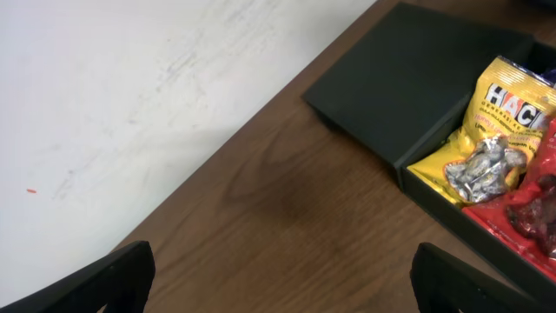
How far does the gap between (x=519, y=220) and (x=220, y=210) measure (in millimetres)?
383

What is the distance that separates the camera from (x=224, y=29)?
435 mm

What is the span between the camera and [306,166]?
0.43 m

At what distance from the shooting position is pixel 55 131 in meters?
0.39

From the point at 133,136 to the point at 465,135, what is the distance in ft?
1.50

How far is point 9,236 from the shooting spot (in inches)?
17.16

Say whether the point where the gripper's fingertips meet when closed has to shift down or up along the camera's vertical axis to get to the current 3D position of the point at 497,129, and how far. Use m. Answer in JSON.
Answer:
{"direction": "up", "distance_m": 0.060}

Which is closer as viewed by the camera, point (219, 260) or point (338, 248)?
point (338, 248)

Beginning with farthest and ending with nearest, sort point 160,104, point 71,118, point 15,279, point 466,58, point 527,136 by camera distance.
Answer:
point 15,279, point 160,104, point 71,118, point 466,58, point 527,136

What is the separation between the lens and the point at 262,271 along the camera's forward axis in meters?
0.39

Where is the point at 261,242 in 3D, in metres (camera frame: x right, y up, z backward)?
(-0.028, -0.124, -0.413)

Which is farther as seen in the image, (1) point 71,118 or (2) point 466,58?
(1) point 71,118

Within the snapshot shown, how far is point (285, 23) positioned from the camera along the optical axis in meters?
0.48

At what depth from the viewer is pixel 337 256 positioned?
360 millimetres

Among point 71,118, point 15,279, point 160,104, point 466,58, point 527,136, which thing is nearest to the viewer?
point 527,136

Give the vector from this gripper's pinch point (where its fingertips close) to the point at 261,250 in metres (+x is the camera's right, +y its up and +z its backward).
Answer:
(-0.025, -0.101, -0.311)

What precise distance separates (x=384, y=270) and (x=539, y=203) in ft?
0.54

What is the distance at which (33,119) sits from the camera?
0.37 metres

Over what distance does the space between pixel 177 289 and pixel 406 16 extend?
1.712 feet

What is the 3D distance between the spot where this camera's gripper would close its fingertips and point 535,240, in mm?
258

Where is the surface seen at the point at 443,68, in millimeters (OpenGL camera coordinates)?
(186, 101, -319)

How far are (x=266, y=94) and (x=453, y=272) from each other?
499 millimetres

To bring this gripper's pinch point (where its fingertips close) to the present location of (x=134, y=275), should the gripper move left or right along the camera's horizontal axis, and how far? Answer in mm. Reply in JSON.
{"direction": "left", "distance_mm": 43}

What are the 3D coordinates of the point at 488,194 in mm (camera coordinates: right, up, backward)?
(204, -36, -273)

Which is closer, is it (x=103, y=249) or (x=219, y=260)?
(x=219, y=260)

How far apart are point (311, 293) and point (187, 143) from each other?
0.33 m

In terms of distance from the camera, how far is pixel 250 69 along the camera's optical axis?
49.8cm
